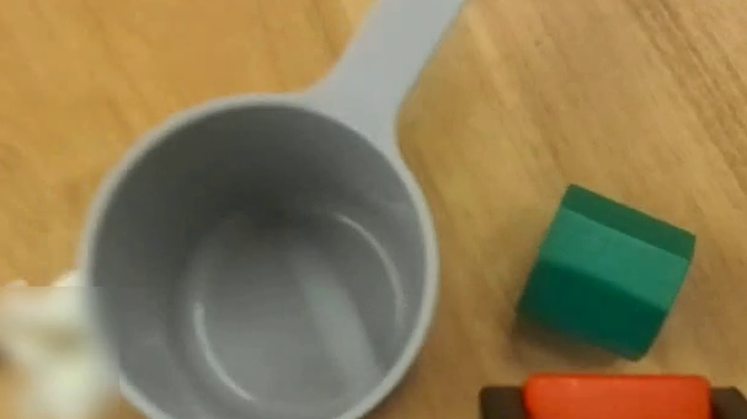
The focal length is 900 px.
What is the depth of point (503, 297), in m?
0.273
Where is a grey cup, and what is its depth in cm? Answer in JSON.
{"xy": [259, 246], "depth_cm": 27.1}
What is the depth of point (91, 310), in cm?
21.7
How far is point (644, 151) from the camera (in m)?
0.278
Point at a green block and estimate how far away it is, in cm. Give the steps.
Position in the image: (608, 273)
Endpoints: (540, 247), (673, 303)
Size in pixels = sqrt((673 - 540)**2 + (303 - 247)**2) = 144 px
Physical size ~ 3.7 cm
Distance from the camera = focal length * physical size / size in pixels = 900 * 3.7 / 144 = 23.1 cm
